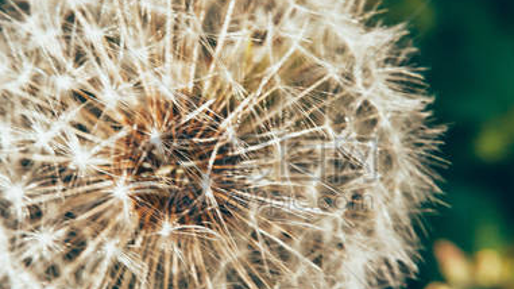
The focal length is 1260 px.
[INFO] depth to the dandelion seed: 0.112 meters.
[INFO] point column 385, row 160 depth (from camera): 0.114 meters.
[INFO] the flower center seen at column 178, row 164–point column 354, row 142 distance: 0.016 meters.
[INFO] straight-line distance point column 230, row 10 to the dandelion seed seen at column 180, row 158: 0.014 meters.
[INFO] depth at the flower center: 0.112 meters.
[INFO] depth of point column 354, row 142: 0.113 meters.
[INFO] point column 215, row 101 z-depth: 0.113 meters.
